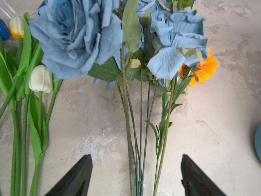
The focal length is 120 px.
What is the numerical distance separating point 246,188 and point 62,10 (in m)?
0.32

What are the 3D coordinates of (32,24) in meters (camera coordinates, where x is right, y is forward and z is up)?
(-0.082, 0.102, 0.058)

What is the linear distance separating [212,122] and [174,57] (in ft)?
0.48

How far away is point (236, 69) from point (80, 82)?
1.051 ft

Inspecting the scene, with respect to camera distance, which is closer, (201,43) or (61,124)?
(201,43)

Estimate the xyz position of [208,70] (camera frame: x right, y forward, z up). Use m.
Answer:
(0.132, 0.197, 0.044)

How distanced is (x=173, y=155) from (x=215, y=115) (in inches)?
4.14

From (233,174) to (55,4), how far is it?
1.011 feet

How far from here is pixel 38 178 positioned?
189 mm

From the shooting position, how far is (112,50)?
0.308 feet

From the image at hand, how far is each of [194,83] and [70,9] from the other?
0.22 m

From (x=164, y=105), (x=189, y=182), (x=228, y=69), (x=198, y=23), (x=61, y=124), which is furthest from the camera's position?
(x=228, y=69)

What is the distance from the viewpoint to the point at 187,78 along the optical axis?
0.19 m

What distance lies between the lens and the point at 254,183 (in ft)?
0.61

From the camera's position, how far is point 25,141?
196 mm

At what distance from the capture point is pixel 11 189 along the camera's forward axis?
0.18 metres

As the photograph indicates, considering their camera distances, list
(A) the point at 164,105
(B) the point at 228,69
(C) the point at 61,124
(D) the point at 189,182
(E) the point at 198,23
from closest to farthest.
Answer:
(D) the point at 189,182 → (E) the point at 198,23 → (A) the point at 164,105 → (C) the point at 61,124 → (B) the point at 228,69

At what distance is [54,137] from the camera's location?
20.5 centimetres

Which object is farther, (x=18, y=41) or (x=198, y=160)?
(x=18, y=41)

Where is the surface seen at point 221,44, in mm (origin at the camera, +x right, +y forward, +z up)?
(205, 260, 113)

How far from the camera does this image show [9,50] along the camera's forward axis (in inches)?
9.79

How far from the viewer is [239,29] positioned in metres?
0.27

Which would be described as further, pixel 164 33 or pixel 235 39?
pixel 235 39
